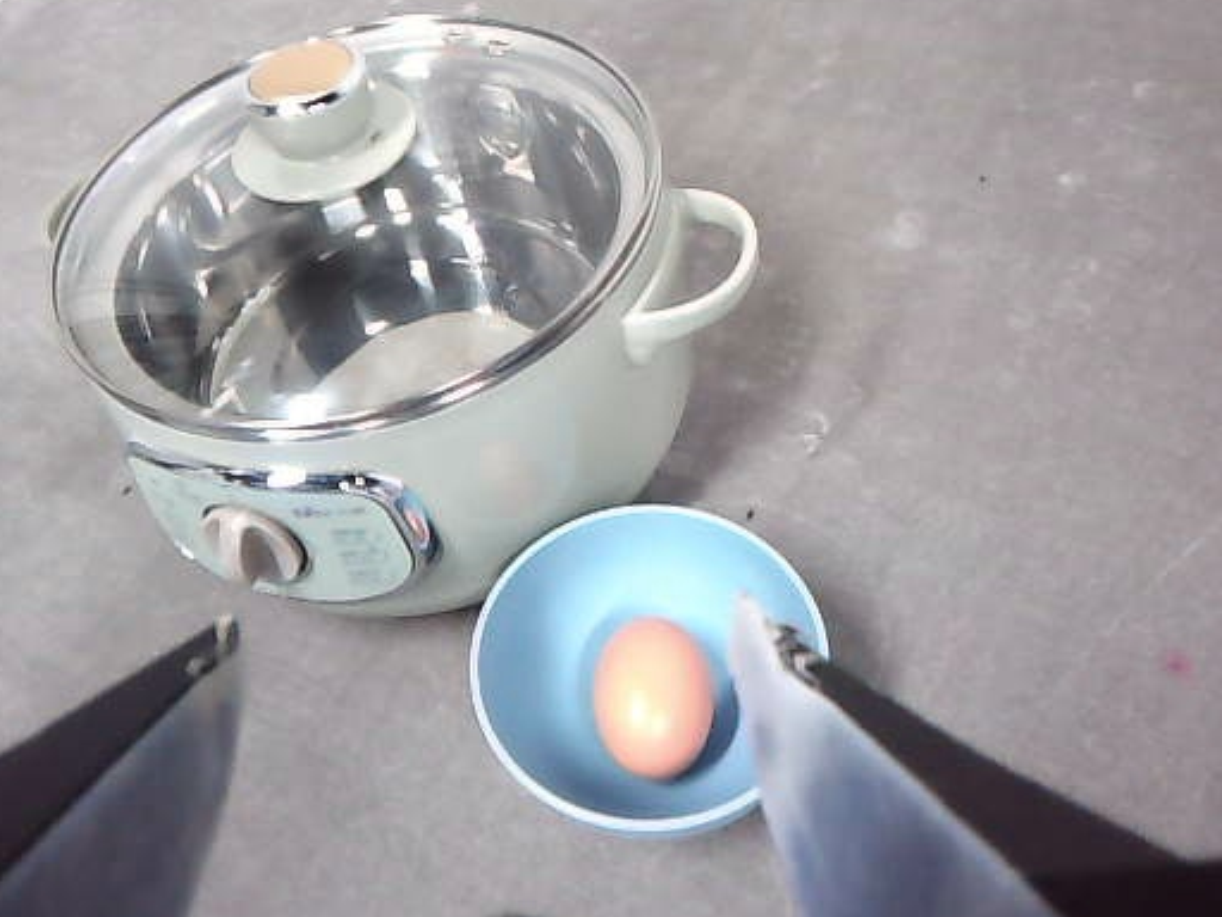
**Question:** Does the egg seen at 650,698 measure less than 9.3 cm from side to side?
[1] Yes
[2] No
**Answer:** [1] Yes

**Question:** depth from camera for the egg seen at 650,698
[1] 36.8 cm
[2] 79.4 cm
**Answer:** [1] 36.8 cm

